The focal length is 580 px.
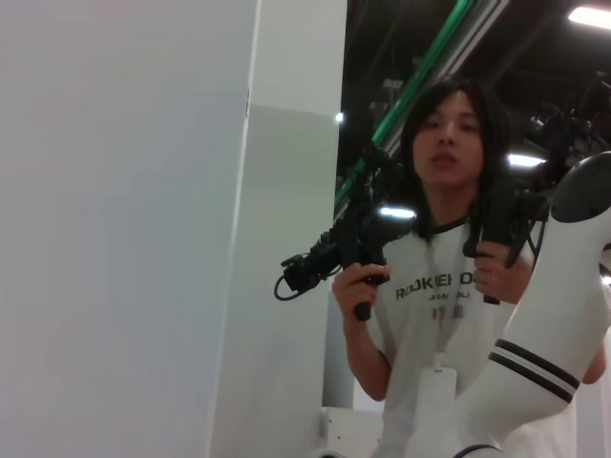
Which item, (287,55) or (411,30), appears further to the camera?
(411,30)

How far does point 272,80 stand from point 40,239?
1.499m

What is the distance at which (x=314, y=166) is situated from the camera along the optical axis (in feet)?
6.831

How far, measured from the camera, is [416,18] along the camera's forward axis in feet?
15.916

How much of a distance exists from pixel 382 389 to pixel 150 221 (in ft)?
2.106

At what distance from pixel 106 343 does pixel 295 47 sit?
168.1 centimetres

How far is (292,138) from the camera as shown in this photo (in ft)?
6.871

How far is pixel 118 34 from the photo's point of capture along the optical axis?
0.880 metres

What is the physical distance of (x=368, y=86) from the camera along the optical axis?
5.672 metres

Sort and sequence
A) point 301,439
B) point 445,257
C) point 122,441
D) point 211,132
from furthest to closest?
point 301,439
point 445,257
point 211,132
point 122,441

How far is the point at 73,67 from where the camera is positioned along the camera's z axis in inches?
33.54

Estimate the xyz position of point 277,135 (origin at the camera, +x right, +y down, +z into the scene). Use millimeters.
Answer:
(-79, -350, 2089)

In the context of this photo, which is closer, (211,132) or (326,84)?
(211,132)

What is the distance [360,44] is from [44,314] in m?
4.933

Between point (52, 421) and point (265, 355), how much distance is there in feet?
3.978

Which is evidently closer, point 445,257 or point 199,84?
point 199,84

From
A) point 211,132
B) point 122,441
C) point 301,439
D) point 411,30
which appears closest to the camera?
point 122,441

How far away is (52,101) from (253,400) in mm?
1269

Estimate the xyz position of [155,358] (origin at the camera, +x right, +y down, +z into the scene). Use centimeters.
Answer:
(-18.5, 16.3, 75.2)

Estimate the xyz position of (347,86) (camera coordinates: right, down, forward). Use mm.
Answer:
(478, -1436, 5733)

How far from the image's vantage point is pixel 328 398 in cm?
239.9

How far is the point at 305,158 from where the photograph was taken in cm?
208.4

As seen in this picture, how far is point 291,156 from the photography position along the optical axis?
6.816 ft
